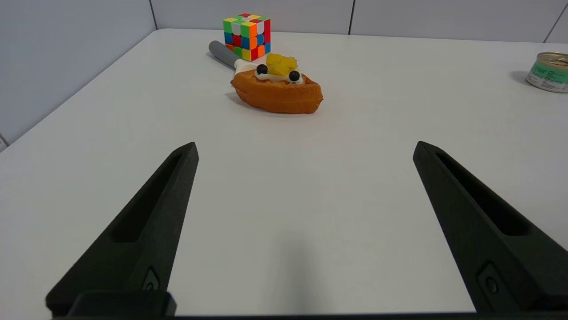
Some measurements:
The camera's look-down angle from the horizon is 41°.
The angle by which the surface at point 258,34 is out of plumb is 2°.
